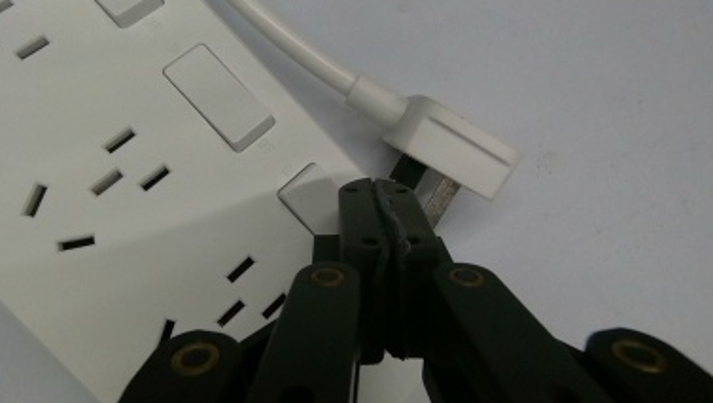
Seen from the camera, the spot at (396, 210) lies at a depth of nine centimetres.
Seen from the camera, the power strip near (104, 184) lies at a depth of ten centimetres.
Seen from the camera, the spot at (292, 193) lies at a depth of eleven centimetres.
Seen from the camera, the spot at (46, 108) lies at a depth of ten centimetres.
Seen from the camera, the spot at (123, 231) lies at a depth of ten centimetres.
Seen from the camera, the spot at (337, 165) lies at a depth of twelve centimetres.
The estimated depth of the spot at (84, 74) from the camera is ten centimetres.
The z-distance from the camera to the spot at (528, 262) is fifteen centimetres.
